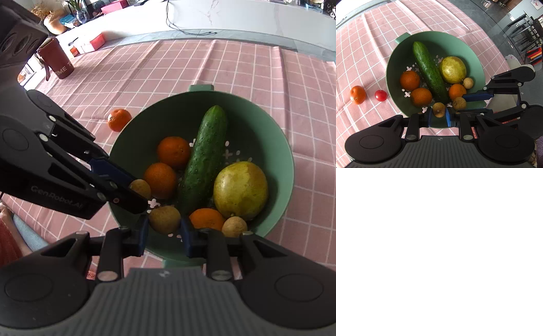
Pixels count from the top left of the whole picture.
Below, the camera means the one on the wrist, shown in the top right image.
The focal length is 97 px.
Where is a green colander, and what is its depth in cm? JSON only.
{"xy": [397, 67], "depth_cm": 17.3}
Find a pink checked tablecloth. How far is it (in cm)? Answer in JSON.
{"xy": [361, 51], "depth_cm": 19.5}
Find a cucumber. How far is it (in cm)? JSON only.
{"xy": [429, 72], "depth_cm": 19.1}
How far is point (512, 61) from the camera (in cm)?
49.9
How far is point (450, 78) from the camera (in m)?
0.207
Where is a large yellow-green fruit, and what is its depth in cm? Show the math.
Position in the image: (452, 69)
Endpoints: (447, 56), (458, 83)
Size in pixels = √((458 − 447)² + (83 − 56)²) = 29 px
Real size ≈ 6.5 cm
Depth = focal length × real size ÷ size in pixels = 97 × 6.5 ÷ 29 = 21.7 cm
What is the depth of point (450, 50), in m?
0.228
